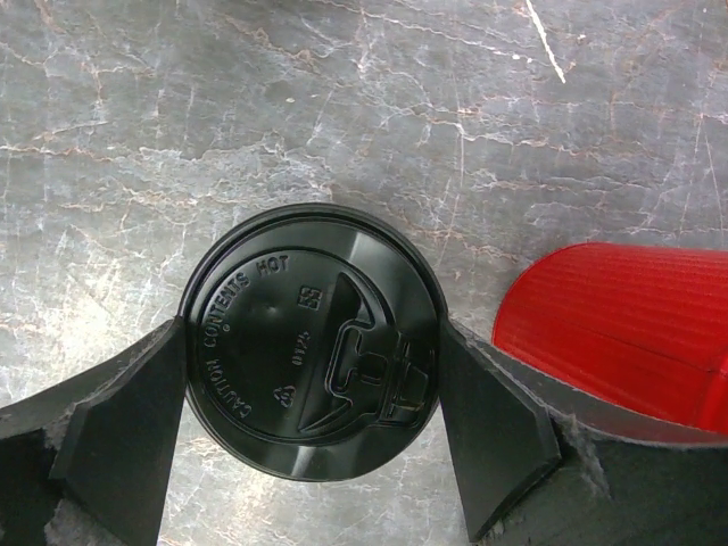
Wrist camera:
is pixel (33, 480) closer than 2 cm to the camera No.
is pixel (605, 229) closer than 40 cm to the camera Yes.
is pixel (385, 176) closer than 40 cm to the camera Yes.
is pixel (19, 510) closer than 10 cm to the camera Yes.
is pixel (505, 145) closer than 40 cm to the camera Yes.
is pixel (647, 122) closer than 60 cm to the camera Yes.
